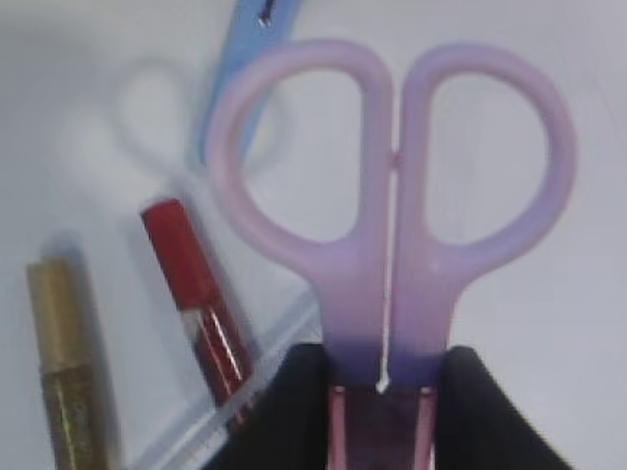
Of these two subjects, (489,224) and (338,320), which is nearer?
(338,320)

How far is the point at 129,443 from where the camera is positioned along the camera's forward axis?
230mm

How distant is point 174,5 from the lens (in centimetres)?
23.3

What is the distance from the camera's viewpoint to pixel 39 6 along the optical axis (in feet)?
0.761

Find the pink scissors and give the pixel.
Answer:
(389, 177)

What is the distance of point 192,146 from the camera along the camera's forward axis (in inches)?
9.14

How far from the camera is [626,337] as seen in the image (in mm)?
233

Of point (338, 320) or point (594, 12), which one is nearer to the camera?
point (338, 320)

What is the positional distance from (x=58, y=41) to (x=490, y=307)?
16.3 centimetres

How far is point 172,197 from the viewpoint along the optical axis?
0.761 feet

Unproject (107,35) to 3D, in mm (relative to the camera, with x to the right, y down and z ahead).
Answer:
(-65, -64, 232)

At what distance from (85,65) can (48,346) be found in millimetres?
88

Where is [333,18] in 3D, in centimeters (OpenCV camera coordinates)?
(0.6, -7.2, 23.3)

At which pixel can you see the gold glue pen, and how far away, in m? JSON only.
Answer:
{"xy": [72, 407], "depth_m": 0.219}

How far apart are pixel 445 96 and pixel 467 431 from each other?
0.163 m

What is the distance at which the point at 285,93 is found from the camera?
0.233m

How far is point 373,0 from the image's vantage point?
23.3cm

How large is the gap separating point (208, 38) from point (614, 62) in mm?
136
